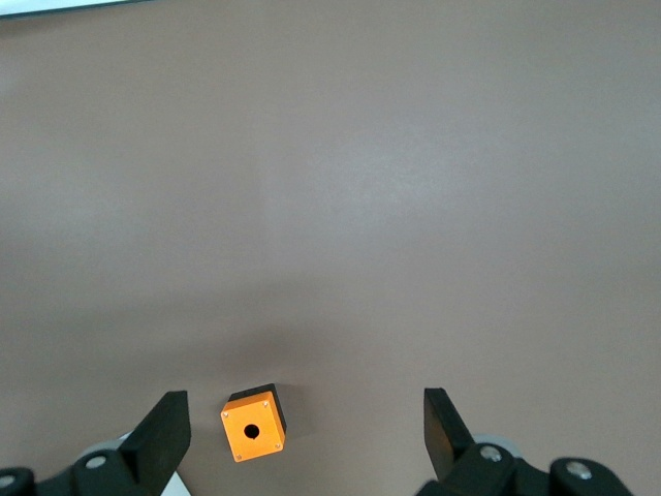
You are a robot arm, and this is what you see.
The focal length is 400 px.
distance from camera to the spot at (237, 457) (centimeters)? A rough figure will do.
Somewhere near 57 cm.
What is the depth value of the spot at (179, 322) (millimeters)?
Maybe 616 mm.
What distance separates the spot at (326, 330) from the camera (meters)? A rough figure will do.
Depth: 0.62 m.
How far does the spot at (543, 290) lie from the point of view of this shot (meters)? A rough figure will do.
Depth: 0.62 m.
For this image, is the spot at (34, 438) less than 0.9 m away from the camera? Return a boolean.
true
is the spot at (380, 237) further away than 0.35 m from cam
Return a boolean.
true
